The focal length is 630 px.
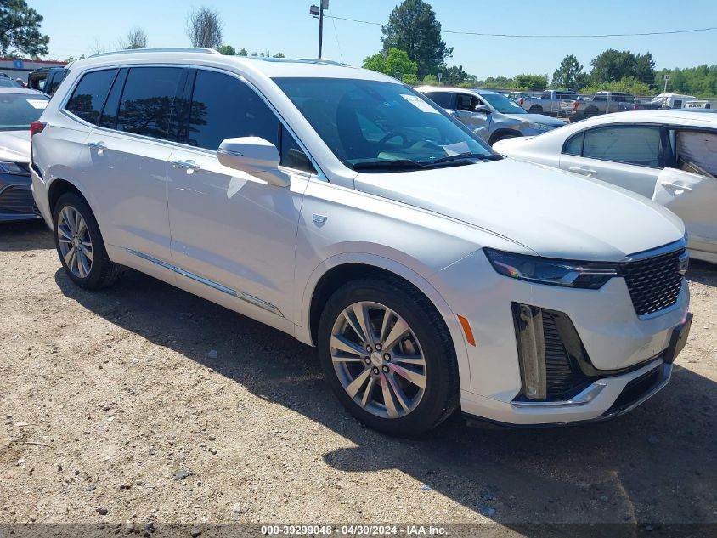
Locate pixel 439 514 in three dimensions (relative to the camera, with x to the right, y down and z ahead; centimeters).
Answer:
(35, 106, 270)

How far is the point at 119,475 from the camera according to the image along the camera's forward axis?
115 inches

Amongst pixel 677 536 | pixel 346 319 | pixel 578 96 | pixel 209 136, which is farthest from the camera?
pixel 578 96

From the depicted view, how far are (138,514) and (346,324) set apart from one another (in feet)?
4.28

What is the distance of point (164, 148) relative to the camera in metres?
4.17

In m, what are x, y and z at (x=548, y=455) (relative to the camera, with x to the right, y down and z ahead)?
(0.96, 0.94, 3.16)

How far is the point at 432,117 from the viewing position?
424 cm

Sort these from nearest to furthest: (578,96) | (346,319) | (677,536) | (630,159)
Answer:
(677,536) < (346,319) < (630,159) < (578,96)

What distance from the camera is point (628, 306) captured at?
109 inches

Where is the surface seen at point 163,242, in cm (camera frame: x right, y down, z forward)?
(-131, -18, 420)

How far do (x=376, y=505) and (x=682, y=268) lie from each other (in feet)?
6.45

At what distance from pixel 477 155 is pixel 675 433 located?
199 cm

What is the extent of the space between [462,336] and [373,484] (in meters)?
0.81

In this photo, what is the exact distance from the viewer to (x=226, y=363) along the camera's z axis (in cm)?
406

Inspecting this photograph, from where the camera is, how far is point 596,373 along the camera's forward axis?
276cm

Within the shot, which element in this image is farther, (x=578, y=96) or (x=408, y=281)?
(x=578, y=96)

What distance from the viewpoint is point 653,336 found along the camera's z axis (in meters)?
2.88

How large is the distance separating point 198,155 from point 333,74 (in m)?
1.03

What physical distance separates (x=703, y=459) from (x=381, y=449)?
63.9 inches

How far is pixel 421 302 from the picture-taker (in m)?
2.91

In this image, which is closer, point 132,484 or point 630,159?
point 132,484

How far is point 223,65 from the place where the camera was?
397cm
